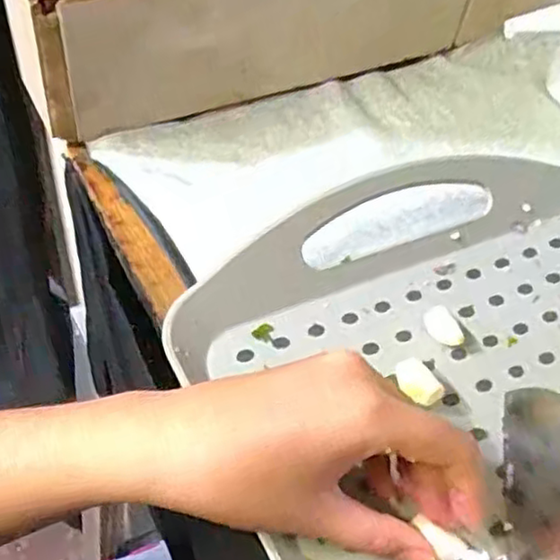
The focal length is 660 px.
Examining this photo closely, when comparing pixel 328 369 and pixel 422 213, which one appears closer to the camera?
pixel 328 369

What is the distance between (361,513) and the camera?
0.26m

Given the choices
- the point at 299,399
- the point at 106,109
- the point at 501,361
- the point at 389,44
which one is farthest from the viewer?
the point at 389,44

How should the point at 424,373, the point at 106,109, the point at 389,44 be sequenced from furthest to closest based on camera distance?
the point at 389,44
the point at 106,109
the point at 424,373

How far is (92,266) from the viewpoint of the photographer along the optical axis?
17.10 inches

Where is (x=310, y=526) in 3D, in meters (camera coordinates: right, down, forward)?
(0.012, 0.096, 0.252)

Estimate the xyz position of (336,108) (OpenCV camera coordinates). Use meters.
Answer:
(0.037, -0.116, 0.473)

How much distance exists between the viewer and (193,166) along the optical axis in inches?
16.94

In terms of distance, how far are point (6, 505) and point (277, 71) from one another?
328 millimetres

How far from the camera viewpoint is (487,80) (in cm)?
52.2

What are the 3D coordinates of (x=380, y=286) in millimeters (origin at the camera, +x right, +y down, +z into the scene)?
(54, 4, 370)

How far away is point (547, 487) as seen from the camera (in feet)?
1.02

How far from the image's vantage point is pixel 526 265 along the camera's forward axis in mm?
395

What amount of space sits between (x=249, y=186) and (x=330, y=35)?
11.7 cm

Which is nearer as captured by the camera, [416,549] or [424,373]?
[416,549]

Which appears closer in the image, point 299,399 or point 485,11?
point 299,399

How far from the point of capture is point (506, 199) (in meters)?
0.41

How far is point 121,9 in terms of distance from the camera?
1.224 feet

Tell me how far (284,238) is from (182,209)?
0.303ft

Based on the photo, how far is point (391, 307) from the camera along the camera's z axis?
36.5cm

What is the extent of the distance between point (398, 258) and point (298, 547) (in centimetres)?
17.6

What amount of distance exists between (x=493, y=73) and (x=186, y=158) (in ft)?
0.83

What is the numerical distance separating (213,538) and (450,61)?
39.0 cm
